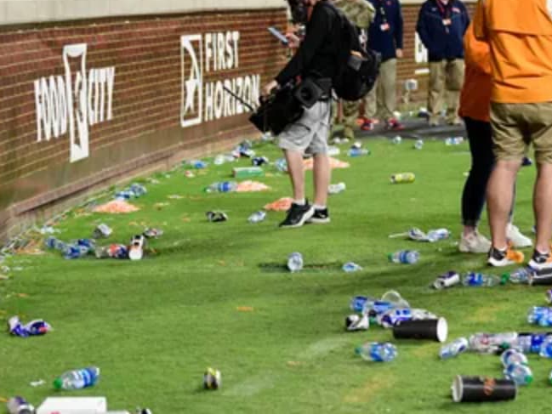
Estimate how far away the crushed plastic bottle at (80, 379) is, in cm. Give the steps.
Endpoints: (54, 383), (100, 375)
Actual size ≈ 21.1 cm
Apparent size = √((100 − 54)² + (383 − 375)²) = 47 px
Focal length ≈ 1840 px
Distance from the camera = focal length × actual size / apparent size = 1840 × 21.1 / 47 = 826.0 cm
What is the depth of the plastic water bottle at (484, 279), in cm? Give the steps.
Endpoints: (463, 279), (501, 279)
Actual size ≈ 22.8 cm
Apparent size = 501 − 463 = 38 px
Distance from the camera = focal length × actual size / apparent size = 1840 × 22.8 / 38 = 1104.0 cm
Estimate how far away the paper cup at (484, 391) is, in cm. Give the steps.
Endpoints: (451, 389), (517, 389)
Actual size ≈ 28.5 cm
Apparent size = 517 − 451 = 66 px
Distance from the camera = focal length × actual size / apparent size = 1840 × 28.5 / 66 = 794.5 cm
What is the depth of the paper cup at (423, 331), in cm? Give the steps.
Endpoints: (392, 330), (448, 330)
Actual size ≈ 28.4 cm
Apparent size = 448 − 392 = 56 px
Distance from the camera = focal length × actual size / apparent size = 1840 × 28.4 / 56 = 933.1 cm
